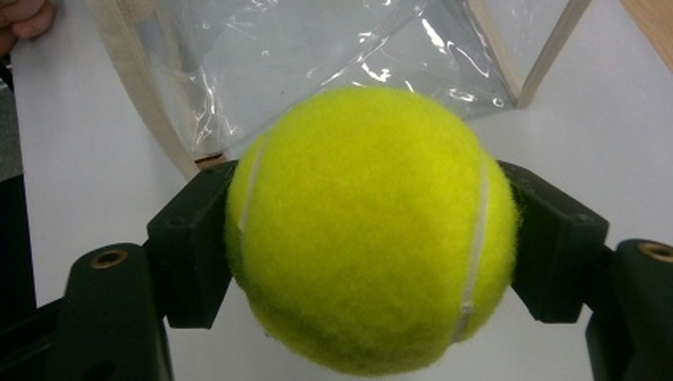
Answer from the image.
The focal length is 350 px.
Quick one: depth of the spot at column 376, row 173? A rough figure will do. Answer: about 7 cm
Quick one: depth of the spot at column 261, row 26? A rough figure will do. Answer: about 29 cm
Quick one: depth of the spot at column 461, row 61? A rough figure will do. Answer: about 27 cm
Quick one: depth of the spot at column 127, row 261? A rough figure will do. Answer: about 7 cm
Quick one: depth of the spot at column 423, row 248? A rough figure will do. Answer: about 6 cm
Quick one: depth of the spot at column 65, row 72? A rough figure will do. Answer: about 30 cm
